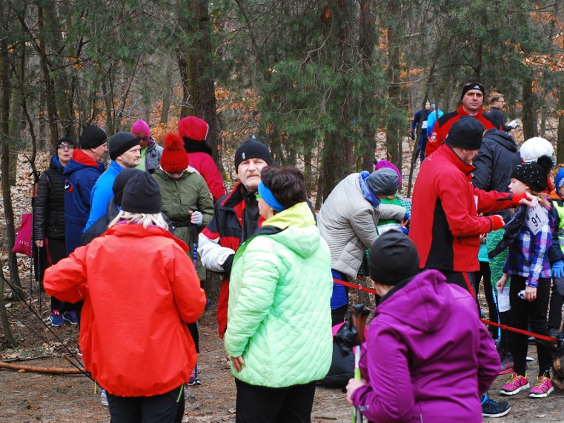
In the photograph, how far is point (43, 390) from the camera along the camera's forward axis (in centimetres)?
614

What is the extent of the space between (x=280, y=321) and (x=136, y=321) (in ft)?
2.50

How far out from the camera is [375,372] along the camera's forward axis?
2.59 meters

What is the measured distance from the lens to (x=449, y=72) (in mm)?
14276

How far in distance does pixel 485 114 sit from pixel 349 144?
1.96 metres

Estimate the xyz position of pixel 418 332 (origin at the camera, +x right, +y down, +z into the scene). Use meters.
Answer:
(0.54, 0.47, 2.56)

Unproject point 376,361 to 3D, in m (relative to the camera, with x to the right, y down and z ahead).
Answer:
(0.38, 0.60, 2.58)

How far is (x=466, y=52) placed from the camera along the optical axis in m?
13.4

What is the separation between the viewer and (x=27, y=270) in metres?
12.7

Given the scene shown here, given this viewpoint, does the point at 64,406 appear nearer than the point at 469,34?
Yes

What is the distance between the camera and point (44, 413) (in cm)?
548

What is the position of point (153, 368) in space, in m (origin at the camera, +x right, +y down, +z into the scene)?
(-0.68, 0.83, 3.43)

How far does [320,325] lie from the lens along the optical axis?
142 inches

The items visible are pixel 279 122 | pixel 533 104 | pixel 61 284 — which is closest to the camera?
pixel 61 284

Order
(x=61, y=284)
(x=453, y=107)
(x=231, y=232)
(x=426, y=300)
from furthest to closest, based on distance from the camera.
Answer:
1. (x=453, y=107)
2. (x=231, y=232)
3. (x=61, y=284)
4. (x=426, y=300)

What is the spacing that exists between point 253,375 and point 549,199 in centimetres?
350

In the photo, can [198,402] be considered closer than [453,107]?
Yes

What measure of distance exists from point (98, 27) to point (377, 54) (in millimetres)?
4691

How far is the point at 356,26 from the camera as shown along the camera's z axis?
30.1 feet

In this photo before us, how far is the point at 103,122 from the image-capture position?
23446 mm

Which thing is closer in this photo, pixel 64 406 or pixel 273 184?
pixel 273 184

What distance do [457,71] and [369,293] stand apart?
6.47 meters

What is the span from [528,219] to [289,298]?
117 inches
